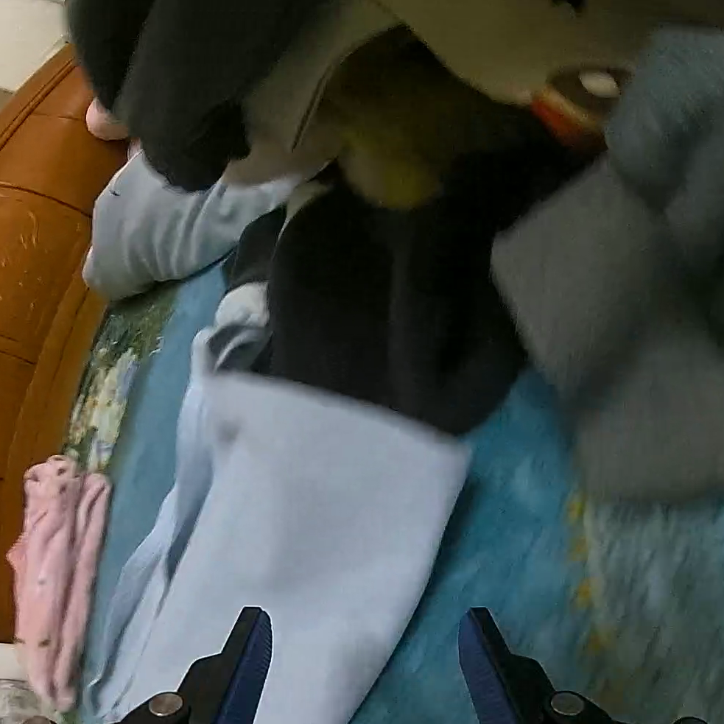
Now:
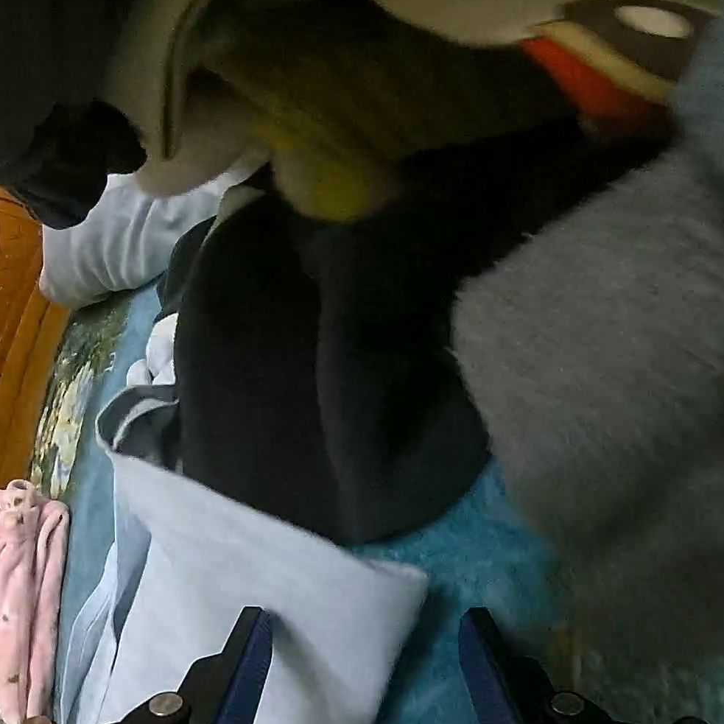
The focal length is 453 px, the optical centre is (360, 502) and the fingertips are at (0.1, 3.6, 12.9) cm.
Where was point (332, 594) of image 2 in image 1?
[398, 471]
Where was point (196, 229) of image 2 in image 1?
[263, 218]
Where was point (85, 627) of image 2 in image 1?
[135, 570]
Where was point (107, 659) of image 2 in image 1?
[153, 603]
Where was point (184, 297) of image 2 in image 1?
[273, 261]
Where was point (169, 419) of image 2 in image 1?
[260, 354]
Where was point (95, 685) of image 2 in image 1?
[137, 632]
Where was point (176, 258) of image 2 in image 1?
[246, 241]
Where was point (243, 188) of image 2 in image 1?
[312, 185]
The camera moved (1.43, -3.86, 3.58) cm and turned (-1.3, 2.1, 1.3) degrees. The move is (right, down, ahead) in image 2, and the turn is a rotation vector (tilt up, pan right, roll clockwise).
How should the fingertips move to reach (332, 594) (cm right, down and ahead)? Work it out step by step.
In image 1: (398, 471)
Lens distortion: small
Corrected for the turn = (398, 471) rotated by (1.3, -2.1, -1.3) degrees = (381, 460)
Shift in y = 460 − 594 = -134 px
Pixels from centre = 460 − 502 = -42 px
Depth = (focal length × move down − pixels from centre × move ahead) ÷ shift = (453 × (-3.86) − (-42) × 3.58) ÷ (-134) = (-1748.58 − (-150.36)) ÷ (-134) = -1598.22 ÷ (-134) = 11.9 cm
Right of the camera = (x − centre x) × depth ÷ focal length = (332 − 360) × 11.9 ÷ 453 = -0.7 cm
Down from the camera = (y − centre y) × depth ÷ focal length = (594 − 502) × 11.9 ÷ 453 = 2.4 cm
From the fingertips = (right, down, depth) − fingertips = (-0.7, 2.4, 11.9) − (0.1, 3.6, 12.9) = (-0.8, -1.2, -1.0) cm
Between the fingers? maybe
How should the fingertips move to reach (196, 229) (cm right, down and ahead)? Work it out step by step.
In image 1: (263, 218)
Lens distortion: too large to triangulate
Estimated depth ≈ 20.2 cm
Right of the camera ≈ -9.0 cm
Down from the camera ≈ -14.9 cm
From the fingertips = (right, down, depth) − fingertips = (-9.0, -14.9, 20.2) − (0.1, 3.6, 12.9) = (-9.1, -18.5, 7.3) cm
Between the fingers? no
